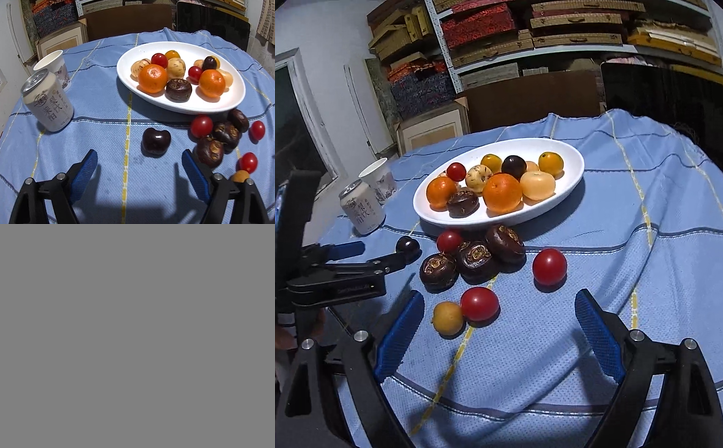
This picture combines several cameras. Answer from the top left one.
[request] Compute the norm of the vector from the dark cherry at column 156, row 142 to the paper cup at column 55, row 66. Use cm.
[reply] 22.3 centimetres.
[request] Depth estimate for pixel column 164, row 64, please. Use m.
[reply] 0.195 metres.
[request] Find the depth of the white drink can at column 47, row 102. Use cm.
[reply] 13.5 centimetres.
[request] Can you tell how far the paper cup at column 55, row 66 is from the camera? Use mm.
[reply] 190 millimetres.
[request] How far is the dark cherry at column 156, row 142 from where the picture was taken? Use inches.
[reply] 5.0 inches.
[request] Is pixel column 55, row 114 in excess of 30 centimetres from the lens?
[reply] Nope.
